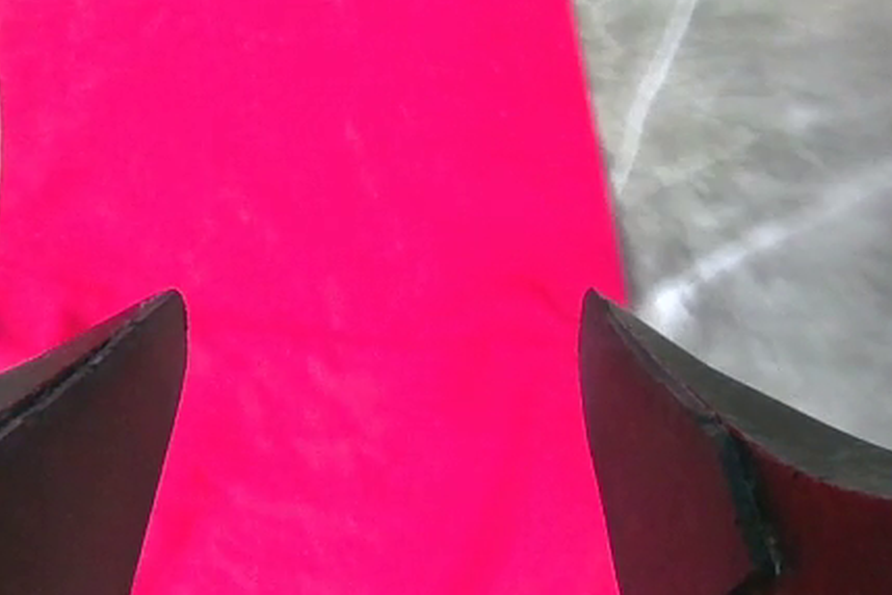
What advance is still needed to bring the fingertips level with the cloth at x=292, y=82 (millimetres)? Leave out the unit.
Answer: 116
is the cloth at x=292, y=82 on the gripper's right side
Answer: Nope.
